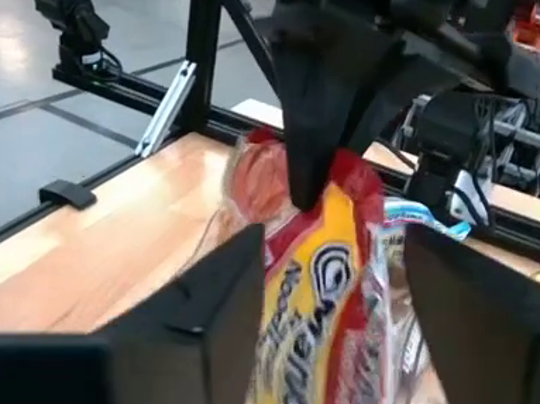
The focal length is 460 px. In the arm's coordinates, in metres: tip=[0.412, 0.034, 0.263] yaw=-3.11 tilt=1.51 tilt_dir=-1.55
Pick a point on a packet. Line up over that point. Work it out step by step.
Packet: pixel (323, 287)
Spot straight below the gripper: (294, 369)
Offset right in the image ≈ 0.005 m
Offset up in the image ≈ 0.017 m
Image right, in the arm's axes = (cos(yaw), sin(yaw)) = (cos(-3.11), sin(-3.11)) = (-1.000, -0.032)
Image up, in the arm's axes = (-sin(yaw), cos(yaw)) = (0.032, -1.000)
Move = offset right * image right + offset up * image up = 0.005 * (-1.000, -0.032) + 0.017 * (0.032, -1.000) = (-0.004, -0.017) m
New position = tip + move = (0.412, 0.034) + (-0.004, -0.017) = (0.408, 0.017) m
Length of the move = sqrt((-0.004)^2 + (-0.017)^2) = 0.017 m
Lined up before moving (within 0.02 m)? 0.017 < 0.02, so yes
